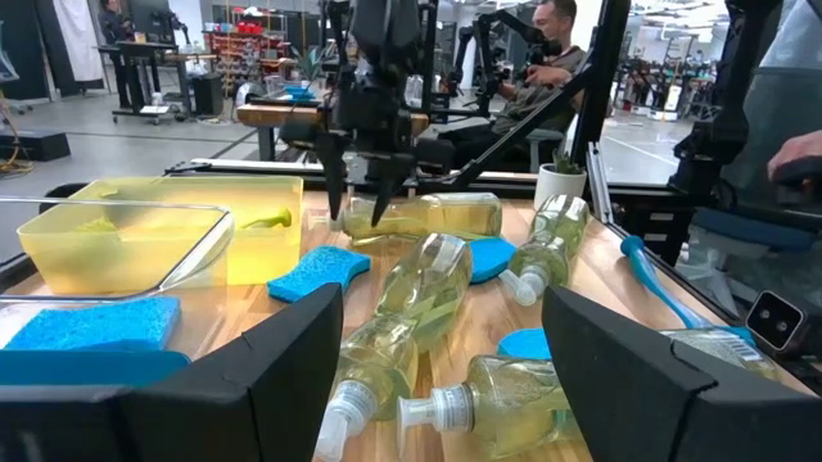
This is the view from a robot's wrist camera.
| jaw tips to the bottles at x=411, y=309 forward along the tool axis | 22.7 centimetres |
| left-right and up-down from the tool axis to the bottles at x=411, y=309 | 1.3 centimetres to the left, 13.4 centimetres down |
